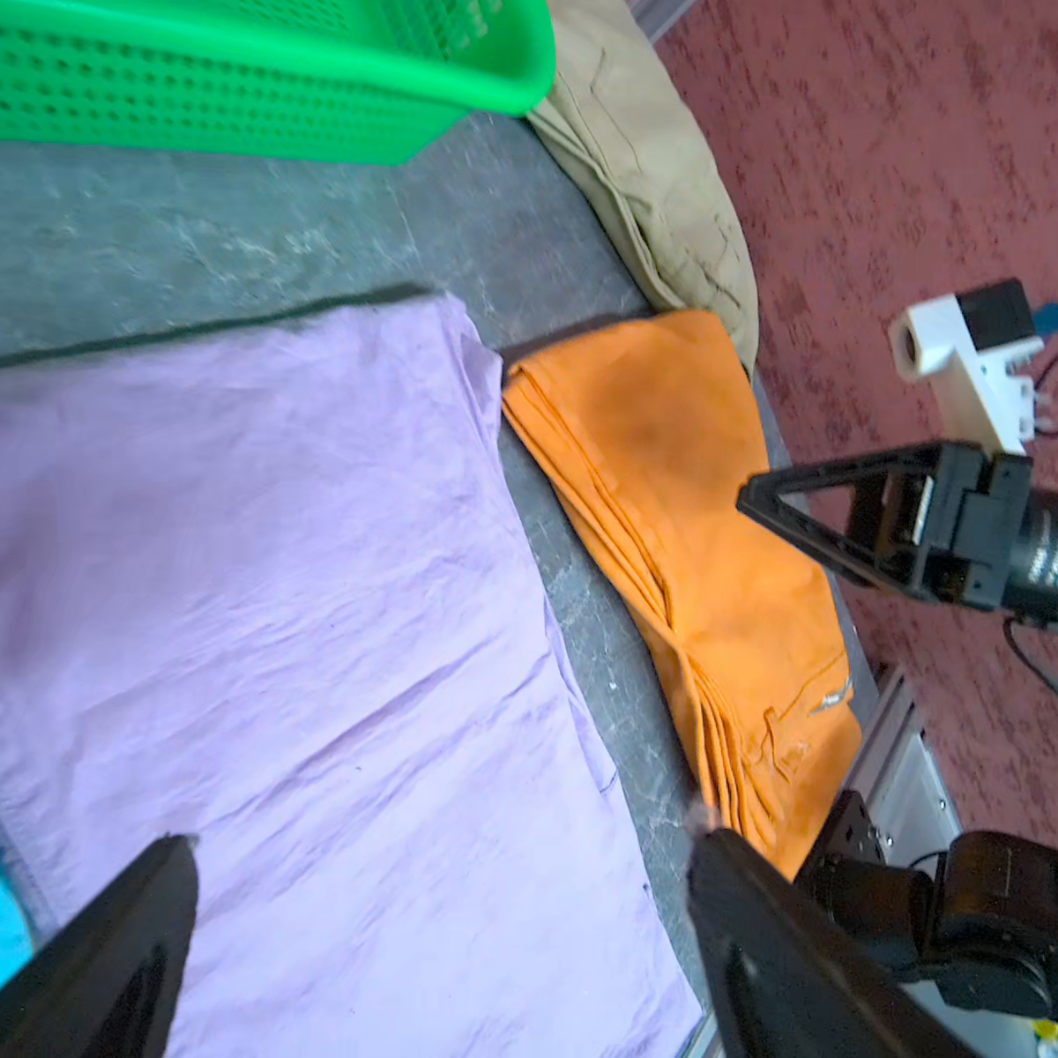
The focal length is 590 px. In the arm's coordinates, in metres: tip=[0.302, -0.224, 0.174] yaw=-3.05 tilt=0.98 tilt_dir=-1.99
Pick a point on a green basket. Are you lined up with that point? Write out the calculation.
Green basket: at (147, 90)
Where the gripper would land, going straight down: (204, 803)
Gap right in the image ≈ -0.059 m
Gap up in the image ≈ 0.233 m
Image right, in the arm's axes = (cos(yaw), sin(yaw)) = (cos(-3.05), sin(-3.05)) = (-0.996, -0.091)
Image up, in the arm's axes = (-sin(yaw), cos(yaw)) = (0.091, -0.996)
Move = gap right × image right + gap up × image up = -0.059 × (-0.996, -0.091) + 0.233 × (0.091, -0.996) = (0.080, -0.227) m
Goal = tip + move = (0.302, -0.224) + (0.080, -0.227) = (0.382, -0.451) m
Distance to move = √(0.080² + (-0.227)²) = 0.241 m
Lined up (within 0.02 m)? 0.241 ≥ 0.02, so no
